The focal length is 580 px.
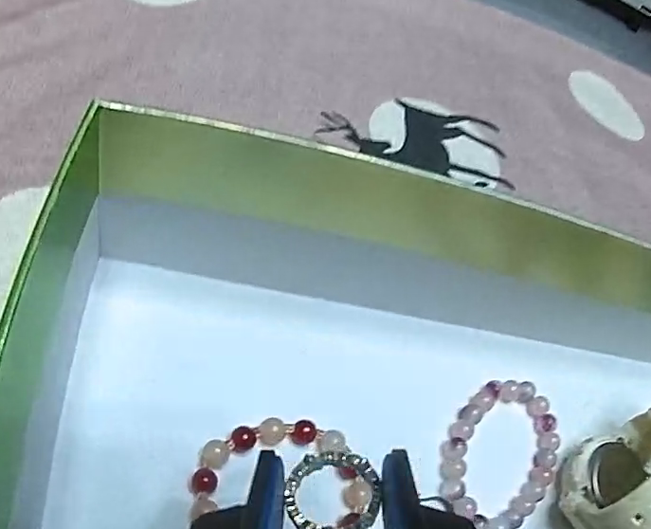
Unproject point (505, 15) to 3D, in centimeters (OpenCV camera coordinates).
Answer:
(13.7, -19.5, 40.8)

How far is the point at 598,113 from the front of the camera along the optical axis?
0.377 m

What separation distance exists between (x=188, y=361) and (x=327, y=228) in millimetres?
62

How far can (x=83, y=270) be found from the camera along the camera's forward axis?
167 mm

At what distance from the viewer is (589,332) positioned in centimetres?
22.6

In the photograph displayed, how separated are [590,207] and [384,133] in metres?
0.129

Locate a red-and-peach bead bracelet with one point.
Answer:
(226, 453)

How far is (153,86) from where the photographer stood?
252 millimetres

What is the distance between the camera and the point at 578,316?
21.6cm

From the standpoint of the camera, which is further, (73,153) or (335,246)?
(335,246)

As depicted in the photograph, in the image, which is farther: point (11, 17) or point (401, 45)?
point (401, 45)

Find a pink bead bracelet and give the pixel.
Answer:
[506, 467]

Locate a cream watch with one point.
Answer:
(634, 486)

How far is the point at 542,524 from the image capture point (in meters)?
0.189

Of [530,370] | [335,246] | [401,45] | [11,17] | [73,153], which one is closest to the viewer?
[73,153]

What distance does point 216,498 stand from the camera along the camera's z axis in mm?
162

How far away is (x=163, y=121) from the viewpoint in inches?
5.64

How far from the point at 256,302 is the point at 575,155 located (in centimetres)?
23.5

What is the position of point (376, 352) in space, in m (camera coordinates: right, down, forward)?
(0.018, 0.031, 0.207)

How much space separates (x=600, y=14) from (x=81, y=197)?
2.081 metres

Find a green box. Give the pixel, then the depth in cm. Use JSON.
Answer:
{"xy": [331, 164], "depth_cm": 15.6}
